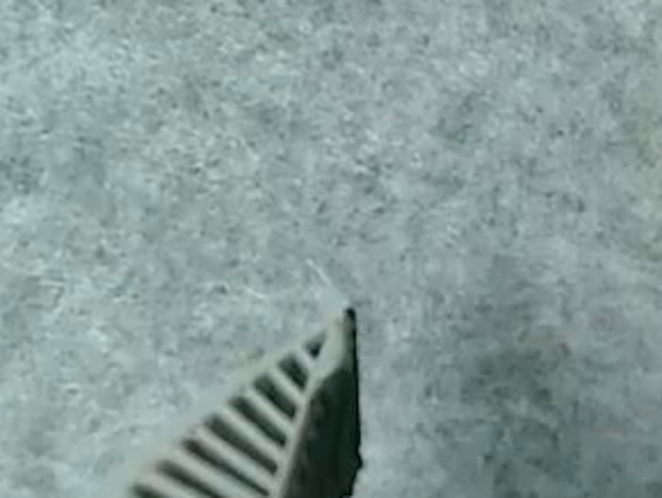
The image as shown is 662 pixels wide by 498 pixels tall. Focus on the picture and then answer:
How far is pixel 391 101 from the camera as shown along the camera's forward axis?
0.496ft

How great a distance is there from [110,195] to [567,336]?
0.07 m

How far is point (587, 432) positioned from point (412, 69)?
58 millimetres

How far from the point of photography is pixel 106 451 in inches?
5.76

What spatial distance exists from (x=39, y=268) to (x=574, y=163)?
0.252 ft

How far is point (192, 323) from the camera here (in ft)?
0.49

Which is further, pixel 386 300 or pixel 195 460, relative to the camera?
pixel 386 300

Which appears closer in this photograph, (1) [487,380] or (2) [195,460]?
(2) [195,460]

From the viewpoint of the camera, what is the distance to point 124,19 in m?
0.16

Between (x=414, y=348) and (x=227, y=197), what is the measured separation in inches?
1.35

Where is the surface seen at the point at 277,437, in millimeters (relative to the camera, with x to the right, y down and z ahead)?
(-5, 18, 104)

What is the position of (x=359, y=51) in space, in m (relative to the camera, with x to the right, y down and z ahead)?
(0.004, -0.029, 0.153)

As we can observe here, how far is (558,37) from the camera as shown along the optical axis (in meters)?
0.15

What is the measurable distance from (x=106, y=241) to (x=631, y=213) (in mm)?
75

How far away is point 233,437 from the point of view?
0.10m

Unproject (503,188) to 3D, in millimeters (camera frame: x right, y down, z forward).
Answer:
(25, -9, 148)

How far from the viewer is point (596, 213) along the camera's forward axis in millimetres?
146

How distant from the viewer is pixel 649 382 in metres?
0.14

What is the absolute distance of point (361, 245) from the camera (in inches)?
5.85
